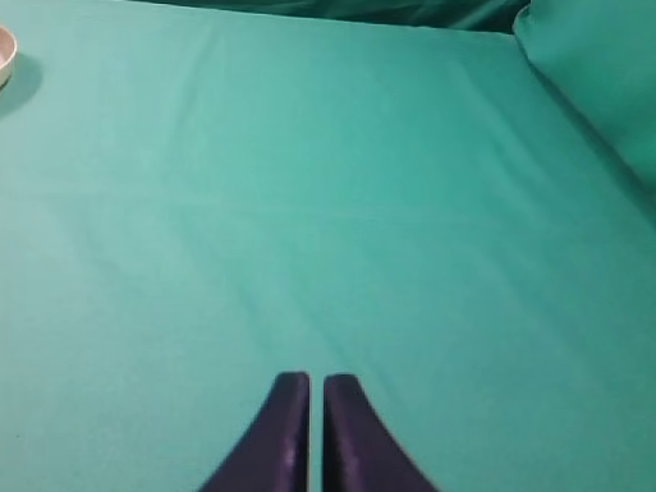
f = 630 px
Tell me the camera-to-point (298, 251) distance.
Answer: approx. 14.6in
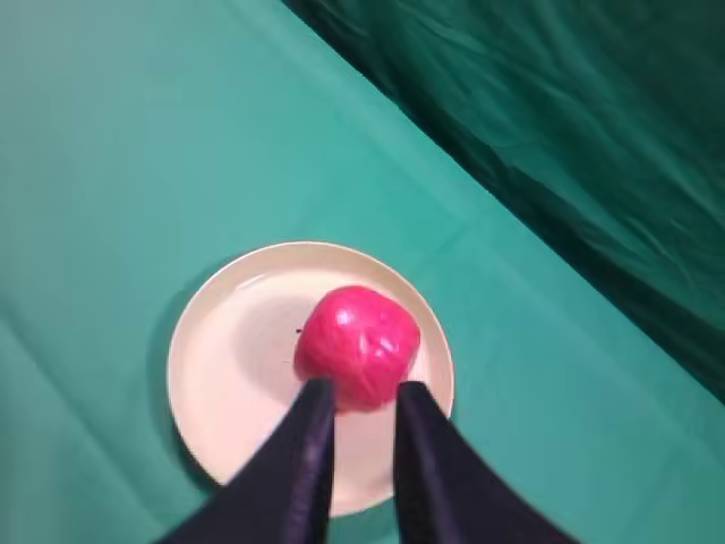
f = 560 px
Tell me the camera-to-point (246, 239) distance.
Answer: approx. 16.6in
